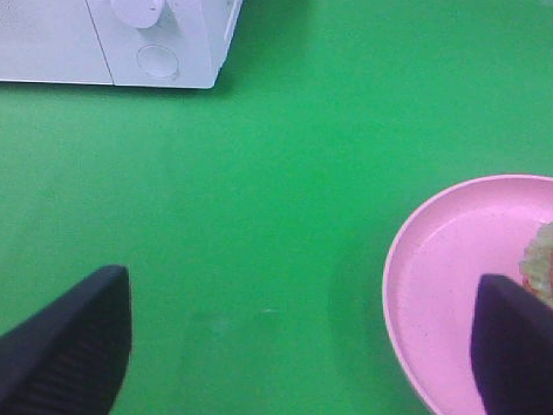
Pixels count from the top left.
The surface at <117, 206>: less than 20 cm from camera? True or false?
Answer: False
please estimate depth for the surface at <520, 222>
Use centimetres. Just the number.
Answer: 42.2
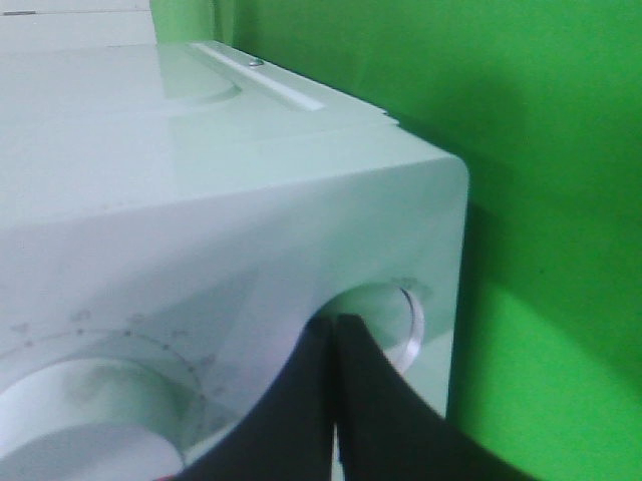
The surface at <295, 21>: less than 10 cm from camera? True or false?
Answer: False
please estimate depth for the surface at <609, 289>
Use centimetres. Just the number.
Answer: 10.4
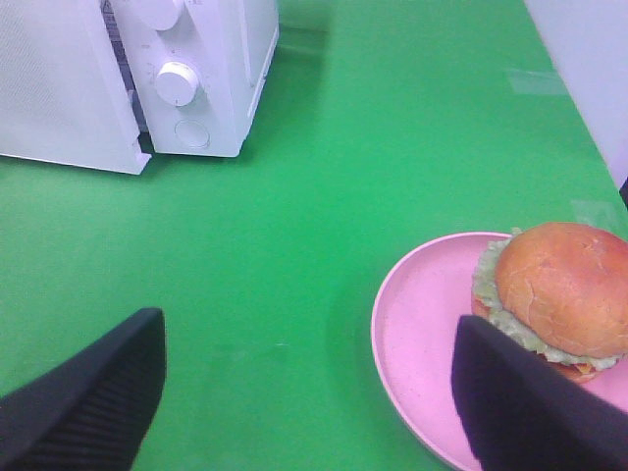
The surface at <346, 309>: less than 96 cm from camera? True or false?
Answer: True
please estimate depth for the surface at <468, 236>
Use centimetres. Just the number.
Answer: 43.2
